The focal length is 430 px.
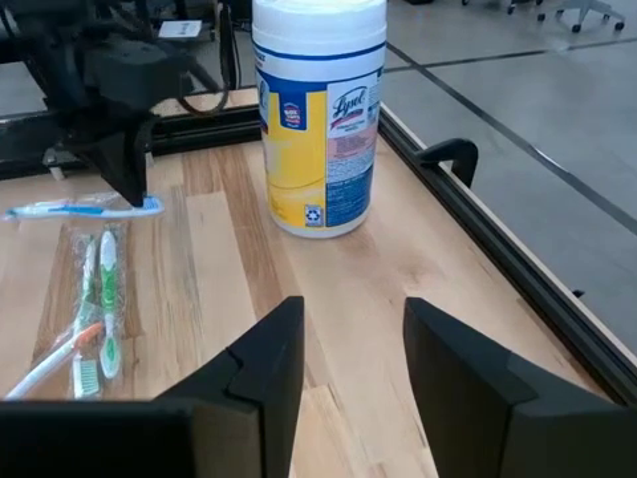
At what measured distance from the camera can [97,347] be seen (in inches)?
13.18

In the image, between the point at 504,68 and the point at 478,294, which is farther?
the point at 504,68

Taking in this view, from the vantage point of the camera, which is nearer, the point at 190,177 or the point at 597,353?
the point at 597,353

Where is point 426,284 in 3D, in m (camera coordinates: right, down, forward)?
(0.097, 0.041, 0.387)

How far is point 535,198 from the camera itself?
191.7 centimetres

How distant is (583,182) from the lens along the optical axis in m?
2.005

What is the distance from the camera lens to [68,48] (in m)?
0.303

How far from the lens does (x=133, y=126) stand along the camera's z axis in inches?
13.94

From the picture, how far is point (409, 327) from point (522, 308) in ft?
1.015

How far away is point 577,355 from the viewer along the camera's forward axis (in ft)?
1.079

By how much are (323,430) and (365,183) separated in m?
0.224

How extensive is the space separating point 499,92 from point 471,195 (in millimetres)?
2640

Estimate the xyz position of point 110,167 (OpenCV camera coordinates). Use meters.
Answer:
(-0.172, -0.059, 0.354)

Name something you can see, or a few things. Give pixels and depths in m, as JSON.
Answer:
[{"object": "blue wrapped toothbrush", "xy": [89, 209], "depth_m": 0.462}]

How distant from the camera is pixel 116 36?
0.324 meters

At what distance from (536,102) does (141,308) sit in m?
2.878

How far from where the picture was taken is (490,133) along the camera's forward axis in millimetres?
2359

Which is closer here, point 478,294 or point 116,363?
point 116,363
